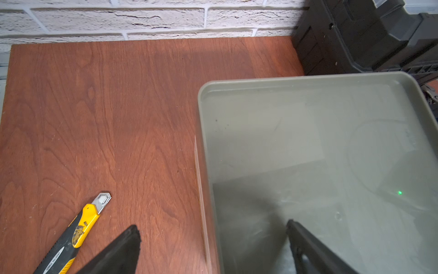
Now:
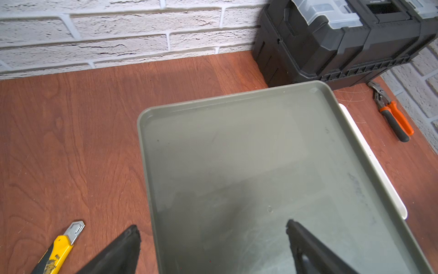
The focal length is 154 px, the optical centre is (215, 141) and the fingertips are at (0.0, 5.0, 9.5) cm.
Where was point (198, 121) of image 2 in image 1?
[260, 105]
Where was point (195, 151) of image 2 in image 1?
[256, 139]
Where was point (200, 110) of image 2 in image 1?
[263, 91]
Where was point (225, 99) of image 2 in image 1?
[292, 81]
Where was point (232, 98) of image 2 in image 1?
[301, 81]
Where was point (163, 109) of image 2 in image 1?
[224, 85]
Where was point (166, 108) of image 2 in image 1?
[228, 84]
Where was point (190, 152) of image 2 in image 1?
[251, 139]
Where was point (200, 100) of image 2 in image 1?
[265, 80]
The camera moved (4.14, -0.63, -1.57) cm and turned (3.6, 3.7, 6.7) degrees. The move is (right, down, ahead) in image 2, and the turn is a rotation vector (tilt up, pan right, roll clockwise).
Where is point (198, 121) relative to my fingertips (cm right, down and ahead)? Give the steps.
Same point in image 1: (260, 105)
Lens distortion: small
Without the rotation = (260, 105) rotated by (-3.6, -3.7, -6.7) degrees = (245, 111)
Shift in x = 245 - 198 = 47 px
Pixels from centre = 245 - 215 = 30 px
Depth = (focal length * move right - pixels from centre * move ahead) / shift = (154 * 4.14 - 30 * (-1.57)) / 47 = (637.56 - (-47.1)) / 47 = 684.66 / 47 = 14.6 cm
Right of the camera ~ -1.6 cm
Down from the camera ~ -1.7 cm
From the fingertips = (right, down, depth) - fingertips = (-1.6, -1.7, 14.6) - (0.0, 5.0, 9.5) = (-1.6, -6.7, 5.1) cm
Between the fingers? no
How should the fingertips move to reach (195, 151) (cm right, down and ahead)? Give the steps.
Same point in image 1: (256, 139)
Lens distortion: small
Without the rotation = (256, 139) rotated by (-3.6, -3.7, -6.7) degrees = (246, 144)
Shift in x = 246 - 195 = 51 px
Pixels from centre = 246 - 215 = 31 px
Depth = (focal length * move right - pixels from centre * move ahead) / shift = (154 * 4.14 - 31 * (-1.57)) / 51 = (637.56 - (-48.67)) / 51 = 686.23 / 51 = 13.5 cm
Right of the camera = (x - centre x) * depth / focal length = (195 - 215) * 13.5 / 154 = -1.8 cm
Down from the camera = (y - centre y) * depth / focal length = (151 - 141) * 13.5 / 154 = 0.9 cm
From the fingertips = (right, down, depth) - fingertips = (-1.8, 0.9, 13.5) - (0.0, 5.0, 9.5) = (-1.8, -4.1, 4.0) cm
Between the fingers? no
